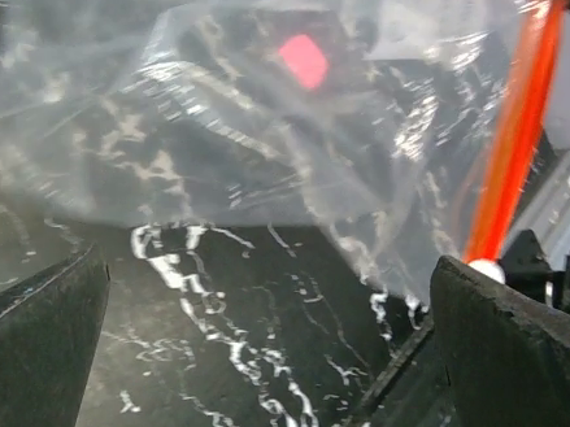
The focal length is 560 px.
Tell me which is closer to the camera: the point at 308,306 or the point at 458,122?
the point at 308,306

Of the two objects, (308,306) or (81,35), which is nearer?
(81,35)

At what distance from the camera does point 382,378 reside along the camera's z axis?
1.537ft

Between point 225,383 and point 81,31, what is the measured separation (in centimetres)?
24.9

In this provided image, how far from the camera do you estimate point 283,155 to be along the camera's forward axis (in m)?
0.44

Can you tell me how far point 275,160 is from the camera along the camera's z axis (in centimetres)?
43.5

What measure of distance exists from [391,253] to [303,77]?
17.2 cm

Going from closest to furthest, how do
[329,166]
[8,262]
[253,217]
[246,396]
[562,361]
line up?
[562,361]
[8,262]
[246,396]
[253,217]
[329,166]

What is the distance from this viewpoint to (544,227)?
667 millimetres

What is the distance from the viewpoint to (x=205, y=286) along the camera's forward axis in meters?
0.38

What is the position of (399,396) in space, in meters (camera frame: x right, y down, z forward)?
(0.096, 0.153, 0.477)

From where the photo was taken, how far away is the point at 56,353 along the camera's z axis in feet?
0.38

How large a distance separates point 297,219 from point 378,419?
0.575ft

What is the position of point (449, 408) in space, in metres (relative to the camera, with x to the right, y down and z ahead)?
(0.148, 0.175, 0.512)

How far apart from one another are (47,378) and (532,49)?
181 millimetres

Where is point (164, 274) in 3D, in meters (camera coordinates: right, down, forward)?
(-0.078, 0.039, 0.364)

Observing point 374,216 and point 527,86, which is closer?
point 527,86

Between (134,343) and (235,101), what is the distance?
18.9 centimetres

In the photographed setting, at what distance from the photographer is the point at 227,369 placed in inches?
15.02

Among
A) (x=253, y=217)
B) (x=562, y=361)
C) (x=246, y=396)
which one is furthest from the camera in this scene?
(x=253, y=217)

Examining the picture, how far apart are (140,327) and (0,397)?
0.26 metres

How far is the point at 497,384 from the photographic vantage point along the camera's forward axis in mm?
106

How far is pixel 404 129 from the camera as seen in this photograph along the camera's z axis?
21.16 inches
